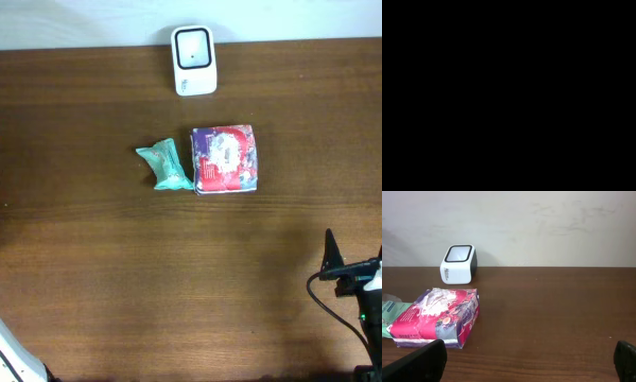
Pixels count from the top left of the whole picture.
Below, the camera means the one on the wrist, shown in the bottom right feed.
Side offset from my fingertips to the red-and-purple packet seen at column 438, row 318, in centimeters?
15.6 centimeters left
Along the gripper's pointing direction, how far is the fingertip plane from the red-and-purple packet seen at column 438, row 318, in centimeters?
16.9 centimeters
